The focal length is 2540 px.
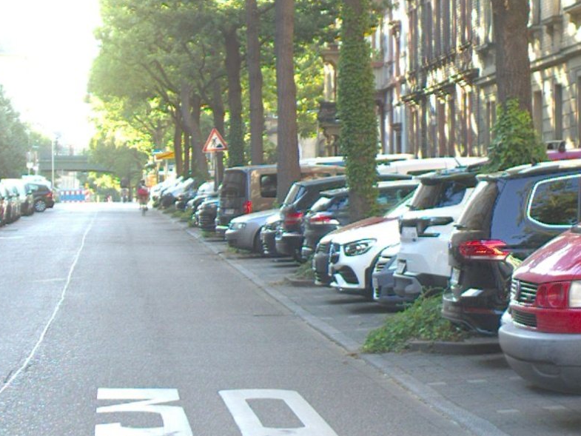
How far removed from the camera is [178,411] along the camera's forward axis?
693 inches

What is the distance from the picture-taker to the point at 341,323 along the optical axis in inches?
1122

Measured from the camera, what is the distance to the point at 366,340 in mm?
25194

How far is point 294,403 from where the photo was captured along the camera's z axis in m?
18.3

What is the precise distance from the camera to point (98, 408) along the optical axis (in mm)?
17836

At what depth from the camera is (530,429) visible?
1618cm

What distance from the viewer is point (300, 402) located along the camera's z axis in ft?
60.8

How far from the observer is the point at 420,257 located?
25.7 metres

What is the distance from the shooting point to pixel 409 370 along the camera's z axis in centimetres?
2120
